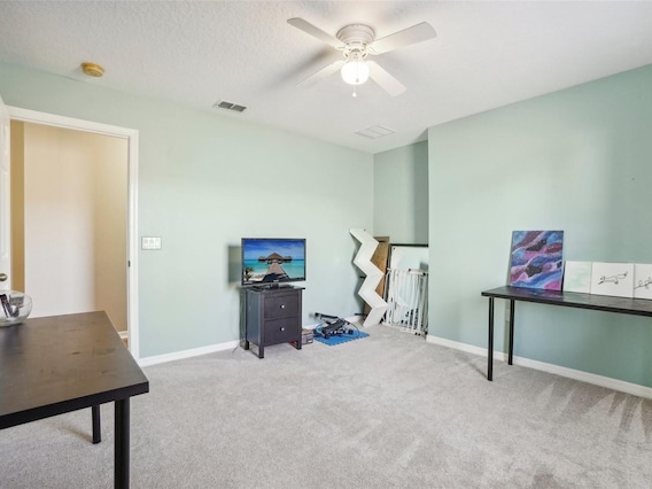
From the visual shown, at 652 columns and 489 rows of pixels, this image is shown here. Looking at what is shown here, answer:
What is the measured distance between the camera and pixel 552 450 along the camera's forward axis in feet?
6.16

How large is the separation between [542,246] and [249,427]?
9.30ft

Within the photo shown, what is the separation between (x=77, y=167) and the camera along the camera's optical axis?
379 centimetres

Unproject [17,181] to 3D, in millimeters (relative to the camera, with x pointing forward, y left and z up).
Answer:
(3524, 3144, 639)

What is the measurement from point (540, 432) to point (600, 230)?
172 cm

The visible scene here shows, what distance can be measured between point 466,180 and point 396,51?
1.75 meters

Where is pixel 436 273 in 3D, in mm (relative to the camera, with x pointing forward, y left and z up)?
(3872, -1278, -337)

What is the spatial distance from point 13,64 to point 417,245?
4.29 meters

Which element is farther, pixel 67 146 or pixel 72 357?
pixel 67 146

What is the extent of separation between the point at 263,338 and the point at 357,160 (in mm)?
2892

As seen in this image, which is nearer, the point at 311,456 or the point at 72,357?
the point at 72,357

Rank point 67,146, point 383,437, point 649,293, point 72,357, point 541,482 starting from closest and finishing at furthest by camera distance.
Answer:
point 72,357, point 541,482, point 383,437, point 649,293, point 67,146

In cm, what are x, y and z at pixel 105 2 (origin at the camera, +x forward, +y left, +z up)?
(192, 123, 135)

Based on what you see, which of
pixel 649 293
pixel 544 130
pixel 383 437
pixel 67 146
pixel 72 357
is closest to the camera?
pixel 72 357

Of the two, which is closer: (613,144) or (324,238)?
(613,144)

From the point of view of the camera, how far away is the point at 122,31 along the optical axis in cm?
217

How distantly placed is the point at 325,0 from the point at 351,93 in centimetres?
118

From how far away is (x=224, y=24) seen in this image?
208 centimetres

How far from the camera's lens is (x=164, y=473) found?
5.65 ft

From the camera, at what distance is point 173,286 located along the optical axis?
3354 millimetres

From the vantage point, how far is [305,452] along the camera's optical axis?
1.88m

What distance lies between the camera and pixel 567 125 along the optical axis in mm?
2890

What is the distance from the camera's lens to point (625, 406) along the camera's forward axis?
2.35 metres
